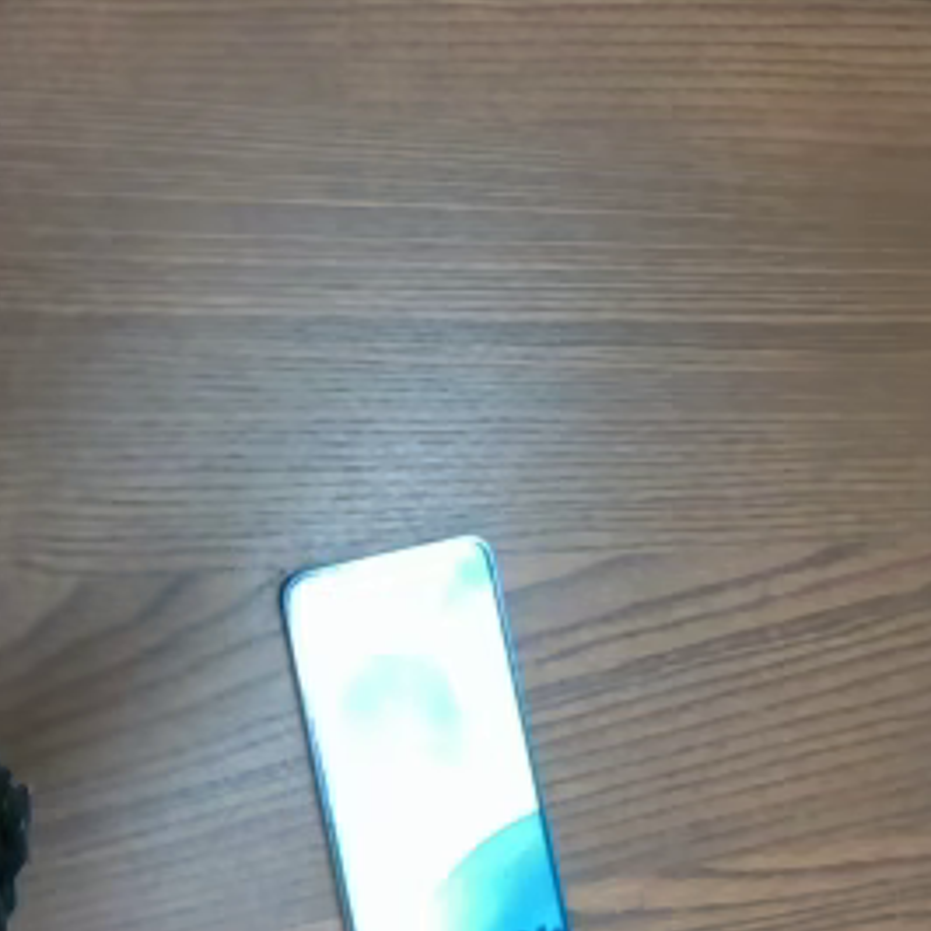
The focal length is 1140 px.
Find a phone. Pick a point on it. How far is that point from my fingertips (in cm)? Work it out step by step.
Where the fingertips would meet: pixel (551, 793), depth ≈ 9.5 cm
Phone: pixel (446, 873), depth ≈ 39.4 cm
Ahead = object depth − fingertip depth = 39.4 − 9.5 = 29.9 cm
Right of the fingertips ≈ -4.0 cm
Down from the fingertips ≈ 13.4 cm
Distance = √(ahead² + right² + down²) = √(29.9² + (-4.0)² + 13.4²) = 33.0 cm
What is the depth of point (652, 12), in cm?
49.1
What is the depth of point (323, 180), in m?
0.43
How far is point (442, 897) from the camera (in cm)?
39.2
